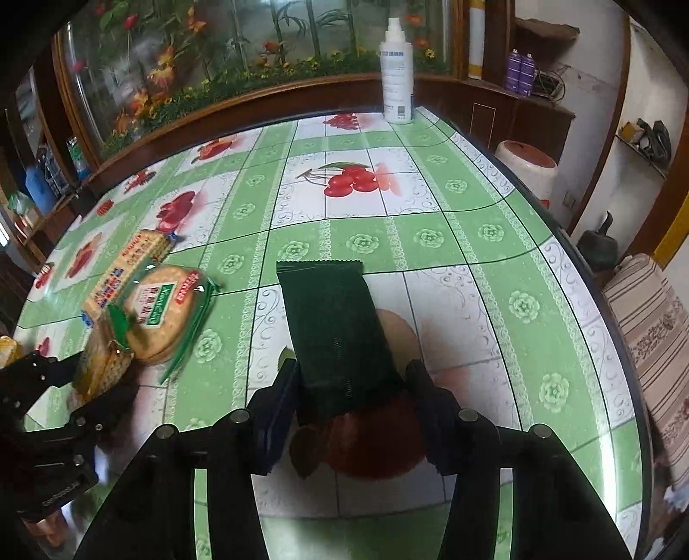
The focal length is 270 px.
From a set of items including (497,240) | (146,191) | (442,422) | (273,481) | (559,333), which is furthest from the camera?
(146,191)

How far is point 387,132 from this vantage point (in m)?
0.307

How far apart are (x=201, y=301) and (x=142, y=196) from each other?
31.5cm

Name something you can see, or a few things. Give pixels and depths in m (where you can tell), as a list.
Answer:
- dark green packet (331,310): 0.132 m
- green fruit-print tablecloth (473,241): 0.177 m
- striped cushion (646,327)
- cracker packs (166,310): 0.140 m
- white spray bottle (396,73): 0.260 m
- round stool (527,168): 0.699 m

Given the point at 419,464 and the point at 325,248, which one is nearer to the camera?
the point at 419,464

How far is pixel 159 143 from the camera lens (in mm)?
789

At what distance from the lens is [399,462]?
0.102m

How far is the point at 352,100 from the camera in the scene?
849mm

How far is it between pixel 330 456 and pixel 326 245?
13.5cm

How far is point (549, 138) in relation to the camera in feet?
2.689

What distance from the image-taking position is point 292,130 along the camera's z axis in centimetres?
34.0

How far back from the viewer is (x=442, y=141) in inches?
10.64

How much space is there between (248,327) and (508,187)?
231mm

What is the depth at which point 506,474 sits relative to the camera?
0.295ft

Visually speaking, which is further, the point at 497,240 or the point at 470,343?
the point at 497,240

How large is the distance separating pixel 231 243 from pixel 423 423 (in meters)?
0.190

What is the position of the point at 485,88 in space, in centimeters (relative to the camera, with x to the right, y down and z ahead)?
(55.5, -85.8, 73.6)

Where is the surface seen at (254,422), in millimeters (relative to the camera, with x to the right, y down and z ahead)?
(-30, 40, 72)
